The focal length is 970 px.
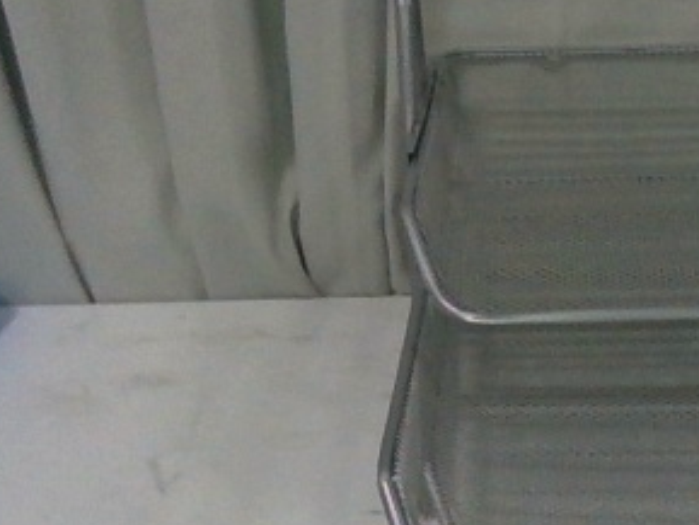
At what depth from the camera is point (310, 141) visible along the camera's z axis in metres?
0.70

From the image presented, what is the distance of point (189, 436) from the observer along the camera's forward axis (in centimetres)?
61.9

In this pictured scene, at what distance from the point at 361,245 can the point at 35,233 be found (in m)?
0.25

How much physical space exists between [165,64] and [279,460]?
0.928 feet

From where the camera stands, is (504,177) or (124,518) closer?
(124,518)

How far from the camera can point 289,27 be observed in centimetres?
66.1

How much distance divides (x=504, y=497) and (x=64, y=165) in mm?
417

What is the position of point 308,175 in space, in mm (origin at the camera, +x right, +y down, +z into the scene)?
(-28, -61, 711)

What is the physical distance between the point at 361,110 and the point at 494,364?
19.6cm

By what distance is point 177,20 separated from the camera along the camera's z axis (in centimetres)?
67.0

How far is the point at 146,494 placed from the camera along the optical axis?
22.39 inches

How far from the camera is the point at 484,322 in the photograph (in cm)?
37.9

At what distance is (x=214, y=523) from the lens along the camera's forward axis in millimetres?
537

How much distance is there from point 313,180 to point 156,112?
12.1 cm

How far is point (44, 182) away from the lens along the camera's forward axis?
767mm

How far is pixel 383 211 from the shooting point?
72.4 cm

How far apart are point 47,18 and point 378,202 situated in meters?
0.25

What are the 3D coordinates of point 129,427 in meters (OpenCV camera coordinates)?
(-0.142, 0.108, 0.638)

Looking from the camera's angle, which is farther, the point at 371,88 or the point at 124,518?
the point at 371,88

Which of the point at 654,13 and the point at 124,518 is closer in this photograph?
the point at 124,518

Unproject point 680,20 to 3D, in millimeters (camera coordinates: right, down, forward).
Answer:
(236, -172, 684)
